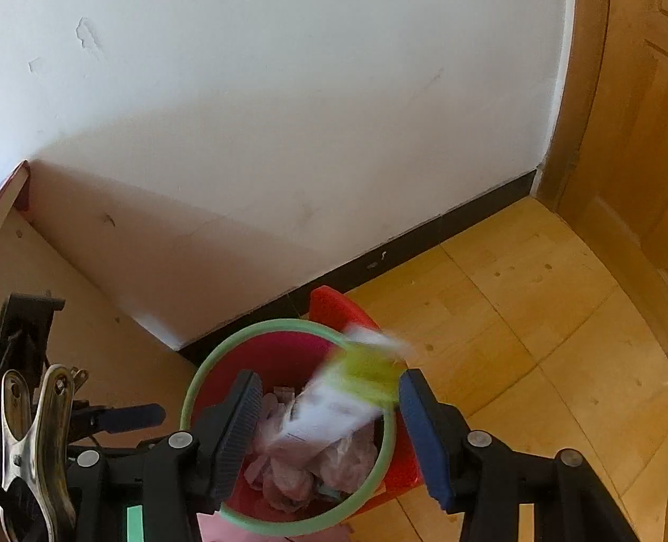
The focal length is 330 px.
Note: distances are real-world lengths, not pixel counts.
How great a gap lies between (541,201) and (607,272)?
0.381 meters

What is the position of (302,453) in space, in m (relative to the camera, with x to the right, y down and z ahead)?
(-0.039, 0.225, 0.360)

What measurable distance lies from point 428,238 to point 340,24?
0.700m

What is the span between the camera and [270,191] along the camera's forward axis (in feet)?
2.065

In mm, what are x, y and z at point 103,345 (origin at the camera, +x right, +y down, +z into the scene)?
(-417, 127, 476)

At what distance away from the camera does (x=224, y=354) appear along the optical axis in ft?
1.274

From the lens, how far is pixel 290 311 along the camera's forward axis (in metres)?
0.928

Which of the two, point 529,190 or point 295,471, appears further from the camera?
point 529,190

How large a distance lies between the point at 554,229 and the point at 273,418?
3.671 feet

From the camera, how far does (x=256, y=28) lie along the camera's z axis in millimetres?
389

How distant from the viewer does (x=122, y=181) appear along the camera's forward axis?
18.07 inches

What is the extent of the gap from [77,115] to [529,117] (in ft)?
3.617

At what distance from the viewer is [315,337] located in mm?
393

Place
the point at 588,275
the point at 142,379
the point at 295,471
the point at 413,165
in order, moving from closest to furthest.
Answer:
the point at 295,471, the point at 142,379, the point at 413,165, the point at 588,275

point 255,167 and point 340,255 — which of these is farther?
point 340,255

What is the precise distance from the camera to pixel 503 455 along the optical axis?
0.064 m

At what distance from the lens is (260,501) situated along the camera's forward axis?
368 millimetres

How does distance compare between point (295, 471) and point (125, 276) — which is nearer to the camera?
point (295, 471)

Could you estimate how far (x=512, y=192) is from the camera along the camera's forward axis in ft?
3.408

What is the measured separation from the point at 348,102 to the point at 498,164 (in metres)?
0.589

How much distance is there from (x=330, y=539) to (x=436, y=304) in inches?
27.36

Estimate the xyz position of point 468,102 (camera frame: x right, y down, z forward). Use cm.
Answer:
(32.4, -41.3, 67.4)

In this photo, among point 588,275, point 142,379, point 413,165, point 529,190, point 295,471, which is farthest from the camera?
point 529,190
